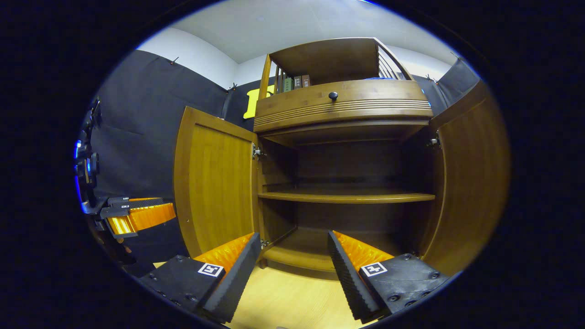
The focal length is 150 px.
Prompt: How far does the shoe cabinet at column 347, row 151 lie from the point of view of this shot? No need to be exact.
Response: 70 centimeters

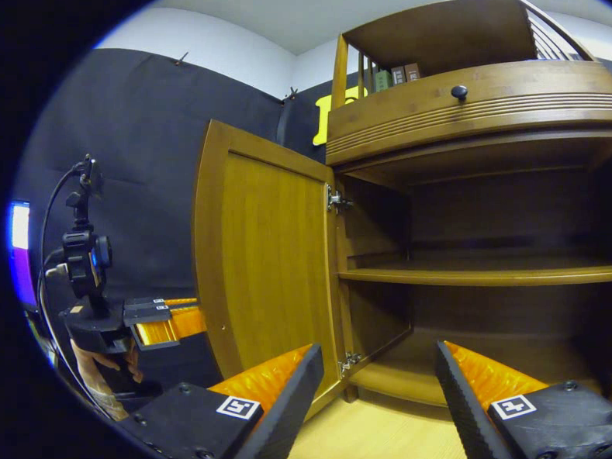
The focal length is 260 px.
Prompt: How far does pixel column 250, row 191 lie from the point of view of this shot? No need to be exact.
Response: 37 centimeters

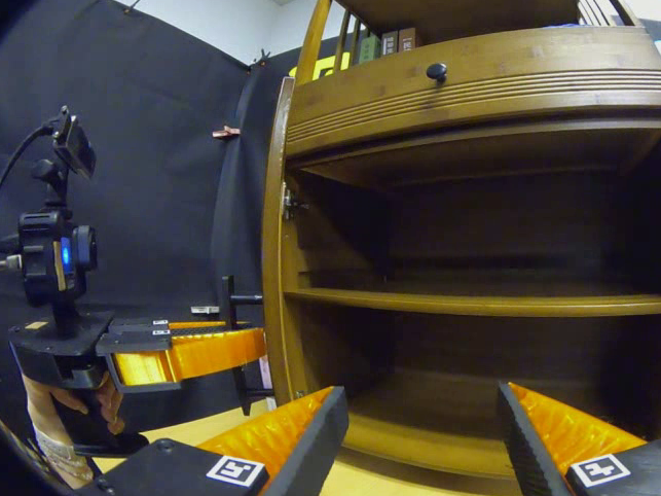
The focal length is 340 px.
Prompt: How far does pixel column 245, row 231 lie from the point of view of this shot? No need to be exact.
Response: 114 centimeters

